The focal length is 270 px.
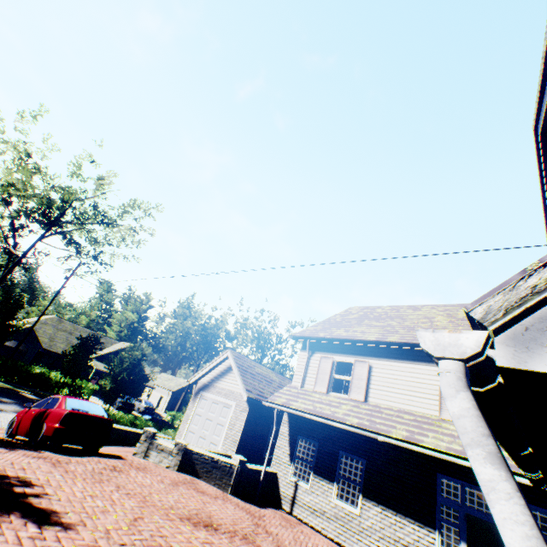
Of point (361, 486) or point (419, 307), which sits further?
point (419, 307)

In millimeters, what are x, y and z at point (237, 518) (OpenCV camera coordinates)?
(-1037, 6991, 7809)

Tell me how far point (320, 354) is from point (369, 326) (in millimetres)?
2975

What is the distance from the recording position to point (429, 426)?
876 cm

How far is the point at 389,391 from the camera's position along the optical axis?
34.6ft

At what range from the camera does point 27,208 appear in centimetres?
3300

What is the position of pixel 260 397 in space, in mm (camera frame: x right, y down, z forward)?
(-720, 6710, 14859)

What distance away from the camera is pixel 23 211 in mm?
33500

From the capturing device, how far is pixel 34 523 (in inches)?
177

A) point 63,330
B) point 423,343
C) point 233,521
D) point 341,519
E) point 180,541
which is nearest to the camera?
point 423,343

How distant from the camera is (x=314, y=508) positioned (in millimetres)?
10008

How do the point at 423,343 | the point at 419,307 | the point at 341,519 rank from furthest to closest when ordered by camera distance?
the point at 419,307, the point at 341,519, the point at 423,343

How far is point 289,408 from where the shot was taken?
11156 mm

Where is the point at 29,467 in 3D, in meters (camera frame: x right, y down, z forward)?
(-5.69, 4.52, 6.38)

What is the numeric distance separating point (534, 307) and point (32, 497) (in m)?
8.10

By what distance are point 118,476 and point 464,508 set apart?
971cm

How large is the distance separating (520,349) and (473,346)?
17cm

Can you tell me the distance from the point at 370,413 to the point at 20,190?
35753 mm

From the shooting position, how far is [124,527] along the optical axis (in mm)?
5211

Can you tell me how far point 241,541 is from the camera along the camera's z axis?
6539mm

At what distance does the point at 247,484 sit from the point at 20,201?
3957 cm

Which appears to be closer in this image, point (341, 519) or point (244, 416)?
point (341, 519)

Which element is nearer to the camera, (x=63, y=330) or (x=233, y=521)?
(x=233, y=521)
